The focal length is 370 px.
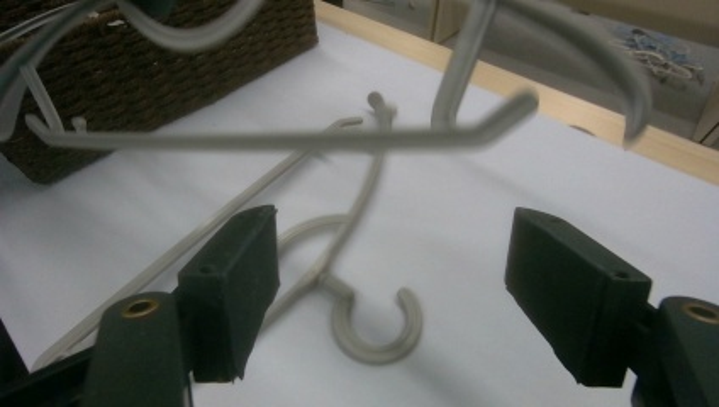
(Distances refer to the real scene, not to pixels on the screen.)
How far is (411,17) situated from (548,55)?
72.7 centimetres

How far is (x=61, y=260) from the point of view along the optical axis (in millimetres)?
299

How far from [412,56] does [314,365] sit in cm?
43.7

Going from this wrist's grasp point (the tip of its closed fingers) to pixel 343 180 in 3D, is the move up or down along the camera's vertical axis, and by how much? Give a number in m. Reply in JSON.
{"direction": "up", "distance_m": 0.029}

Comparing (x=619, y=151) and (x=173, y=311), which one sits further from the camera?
(x=619, y=151)

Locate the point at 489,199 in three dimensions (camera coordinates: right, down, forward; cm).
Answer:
(12.1, -0.4, 34.2)

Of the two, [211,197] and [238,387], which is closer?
[238,387]

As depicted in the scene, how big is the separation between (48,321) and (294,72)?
0.363m

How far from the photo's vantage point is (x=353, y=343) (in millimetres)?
256

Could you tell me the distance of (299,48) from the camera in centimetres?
50.0

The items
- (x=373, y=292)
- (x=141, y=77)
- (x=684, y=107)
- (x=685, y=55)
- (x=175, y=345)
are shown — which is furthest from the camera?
(x=685, y=55)

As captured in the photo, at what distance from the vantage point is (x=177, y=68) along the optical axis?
38.8 centimetres

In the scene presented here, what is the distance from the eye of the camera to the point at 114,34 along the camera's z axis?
330 millimetres

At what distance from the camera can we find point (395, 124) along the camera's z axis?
0.411 metres

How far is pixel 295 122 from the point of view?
1.355 ft

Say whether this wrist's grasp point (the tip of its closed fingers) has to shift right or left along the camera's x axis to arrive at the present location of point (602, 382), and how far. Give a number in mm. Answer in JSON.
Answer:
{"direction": "right", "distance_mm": 40}

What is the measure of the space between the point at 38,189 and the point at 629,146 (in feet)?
1.910

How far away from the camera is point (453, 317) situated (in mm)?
270

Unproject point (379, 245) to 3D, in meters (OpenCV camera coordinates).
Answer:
(0.017, 0.035, 0.310)

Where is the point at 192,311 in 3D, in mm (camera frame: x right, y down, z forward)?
(-31, 20, 69)

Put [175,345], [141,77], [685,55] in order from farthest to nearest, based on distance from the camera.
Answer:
[685,55] > [141,77] > [175,345]

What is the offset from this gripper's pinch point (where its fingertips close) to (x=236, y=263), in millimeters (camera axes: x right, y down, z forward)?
(-33, 5, -39)

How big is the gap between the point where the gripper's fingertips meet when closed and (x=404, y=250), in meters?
0.199

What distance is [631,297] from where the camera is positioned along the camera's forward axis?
67mm

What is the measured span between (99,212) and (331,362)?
0.822 feet

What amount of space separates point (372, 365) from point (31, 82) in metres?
0.353

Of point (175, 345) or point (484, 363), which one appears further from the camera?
point (484, 363)
